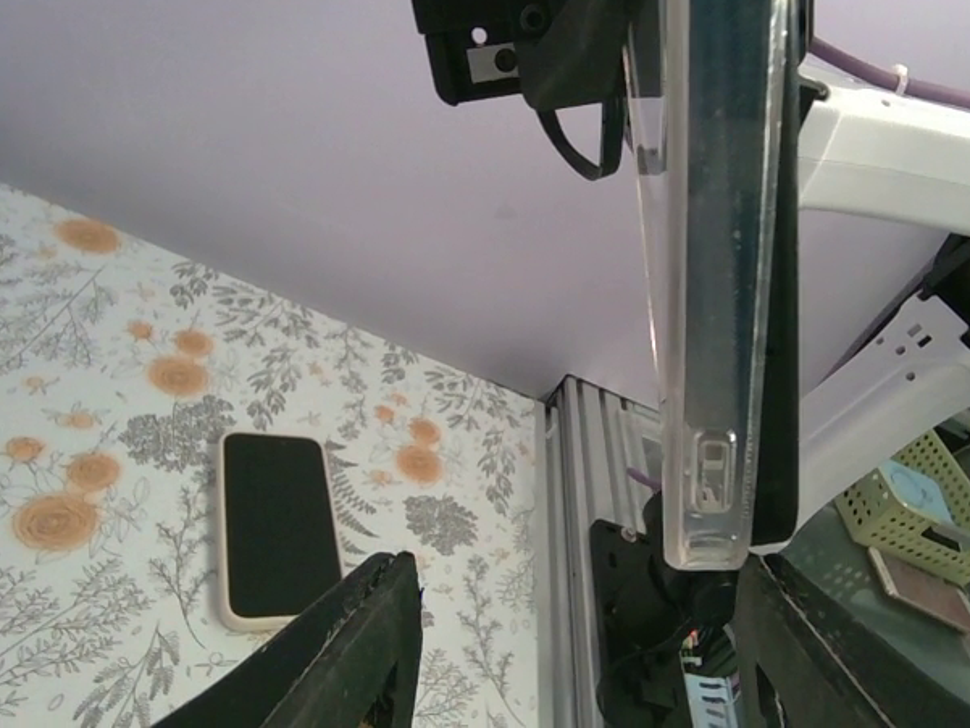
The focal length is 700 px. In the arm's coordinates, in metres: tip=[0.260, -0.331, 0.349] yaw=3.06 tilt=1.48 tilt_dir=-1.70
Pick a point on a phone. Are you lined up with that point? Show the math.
Phone: at (276, 517)
Going straight down, the gripper lands at: (581, 591)
Gap right in the image ≈ -0.055 m
Gap up in the image ≈ 0.269 m
Image right, in the arm's axes = (cos(yaw), sin(yaw)) = (cos(3.06), sin(3.06)) = (-0.997, 0.082)
Image up, in the arm's axes = (-sin(yaw), cos(yaw)) = (-0.082, -0.997)
Move = gap right · image right + gap up · image up = -0.055 · (-0.997, 0.082) + 0.269 · (-0.082, -0.997) = (0.033, -0.273) m
New position = tip + move = (0.260, -0.331) + (0.033, -0.273) = (0.293, -0.604) m
Length of the move = √(0.033² + (-0.273)²) = 0.275 m
Lined up (within 0.02 m)? 0.275 ≥ 0.02, so no
